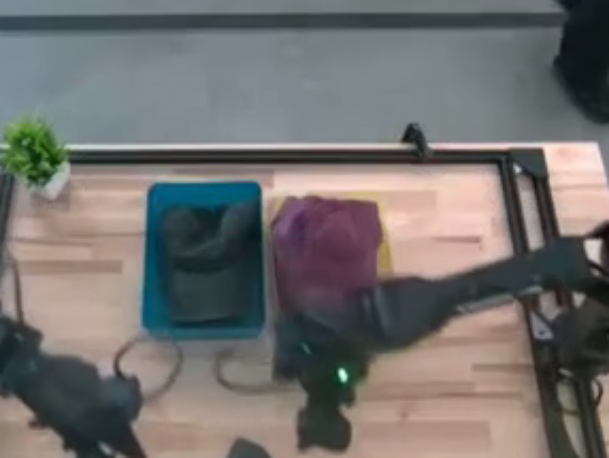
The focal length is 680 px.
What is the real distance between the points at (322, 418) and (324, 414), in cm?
0.9
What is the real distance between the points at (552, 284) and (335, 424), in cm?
28.6
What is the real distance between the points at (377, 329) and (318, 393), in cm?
14.4
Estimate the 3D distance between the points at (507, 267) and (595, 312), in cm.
18.8
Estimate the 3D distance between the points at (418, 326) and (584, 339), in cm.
28.0
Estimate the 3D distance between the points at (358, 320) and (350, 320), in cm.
1.0
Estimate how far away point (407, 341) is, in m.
0.740
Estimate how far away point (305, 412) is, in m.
0.801
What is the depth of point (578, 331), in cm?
87.5
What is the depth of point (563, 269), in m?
0.661
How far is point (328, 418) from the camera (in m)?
0.796
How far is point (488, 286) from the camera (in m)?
0.698
